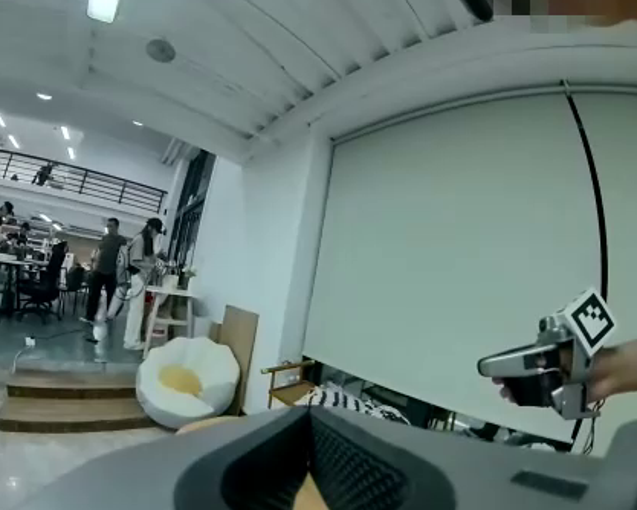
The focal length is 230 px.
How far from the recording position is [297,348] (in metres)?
1.679

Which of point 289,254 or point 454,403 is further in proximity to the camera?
point 289,254

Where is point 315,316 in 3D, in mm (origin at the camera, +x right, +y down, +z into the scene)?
(-22, 468, 1704)

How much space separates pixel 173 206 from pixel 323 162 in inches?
216.06

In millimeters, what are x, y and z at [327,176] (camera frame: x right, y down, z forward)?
(79, -674, 1971)

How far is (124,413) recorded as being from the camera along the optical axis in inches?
46.27

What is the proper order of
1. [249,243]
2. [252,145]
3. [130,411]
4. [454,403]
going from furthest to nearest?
[252,145]
[249,243]
[130,411]
[454,403]

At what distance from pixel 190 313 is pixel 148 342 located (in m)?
0.538

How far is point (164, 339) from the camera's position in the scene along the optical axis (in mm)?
2374

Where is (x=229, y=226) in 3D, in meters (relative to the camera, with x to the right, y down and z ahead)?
(-1.035, -0.352, 2.641)

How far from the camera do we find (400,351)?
4.006ft

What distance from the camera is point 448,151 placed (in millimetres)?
1335

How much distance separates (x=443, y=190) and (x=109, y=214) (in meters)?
6.991

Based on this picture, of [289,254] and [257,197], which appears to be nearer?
[289,254]

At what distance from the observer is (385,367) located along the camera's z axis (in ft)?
4.095

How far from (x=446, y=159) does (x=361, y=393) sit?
197.7cm

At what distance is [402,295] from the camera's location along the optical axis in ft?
4.303

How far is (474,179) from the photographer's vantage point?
119.3 cm

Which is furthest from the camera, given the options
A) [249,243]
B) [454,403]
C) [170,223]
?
[170,223]

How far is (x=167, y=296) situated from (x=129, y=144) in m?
5.527

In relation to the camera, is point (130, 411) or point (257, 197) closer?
point (130, 411)

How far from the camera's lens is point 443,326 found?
3.646ft

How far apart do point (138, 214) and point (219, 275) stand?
4.680 meters
